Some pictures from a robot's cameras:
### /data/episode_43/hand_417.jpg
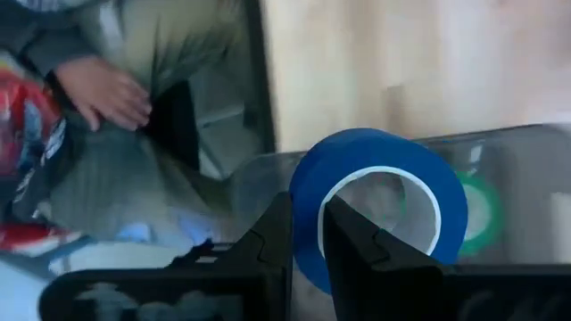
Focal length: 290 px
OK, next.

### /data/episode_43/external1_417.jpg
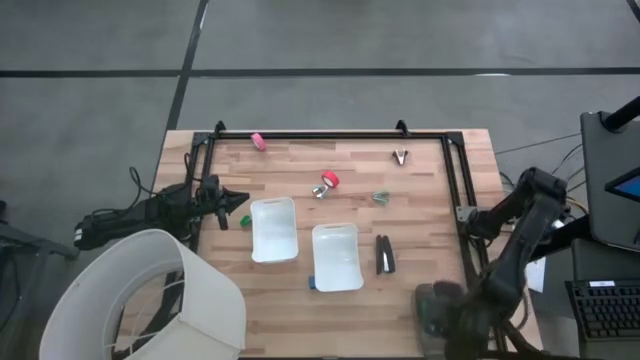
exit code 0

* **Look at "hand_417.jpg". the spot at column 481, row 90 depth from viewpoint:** 0.213 meters
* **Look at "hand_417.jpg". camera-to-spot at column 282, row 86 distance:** 0.264 meters
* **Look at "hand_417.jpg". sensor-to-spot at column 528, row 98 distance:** 0.205 meters
